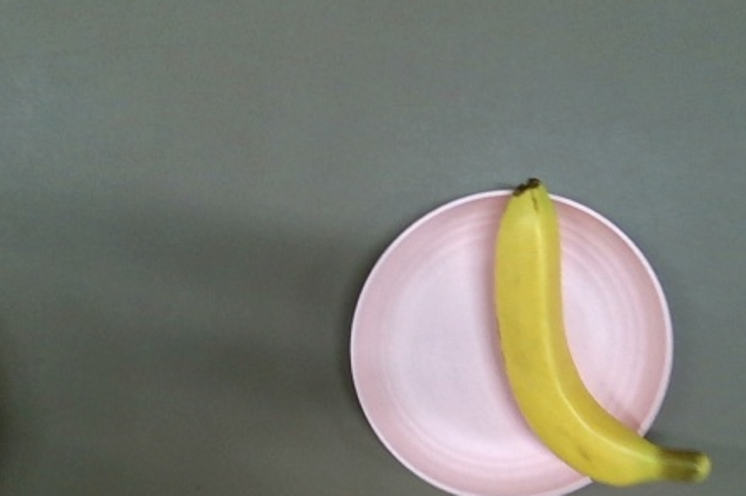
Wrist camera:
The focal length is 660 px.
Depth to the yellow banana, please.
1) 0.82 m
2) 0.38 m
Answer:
2) 0.38 m
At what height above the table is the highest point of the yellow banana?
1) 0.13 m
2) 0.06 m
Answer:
2) 0.06 m
